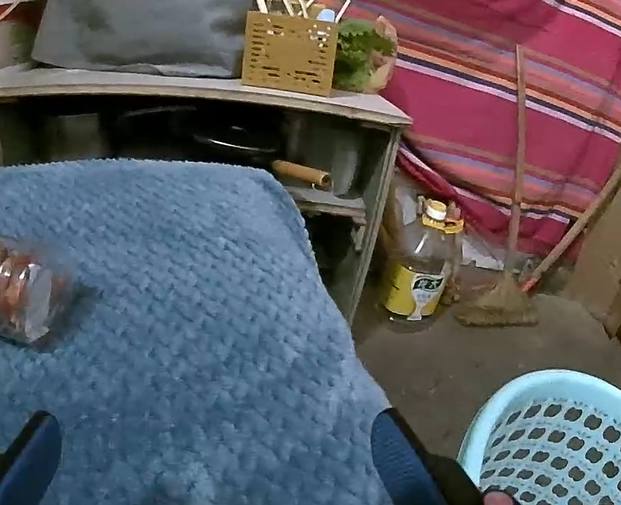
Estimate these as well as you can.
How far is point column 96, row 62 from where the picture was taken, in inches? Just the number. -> 29.2
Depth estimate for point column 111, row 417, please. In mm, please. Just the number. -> 174
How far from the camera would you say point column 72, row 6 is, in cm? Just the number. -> 70.0
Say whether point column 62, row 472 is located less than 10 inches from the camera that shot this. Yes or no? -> yes
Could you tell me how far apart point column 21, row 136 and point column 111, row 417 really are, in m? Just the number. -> 0.784
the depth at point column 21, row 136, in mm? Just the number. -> 706
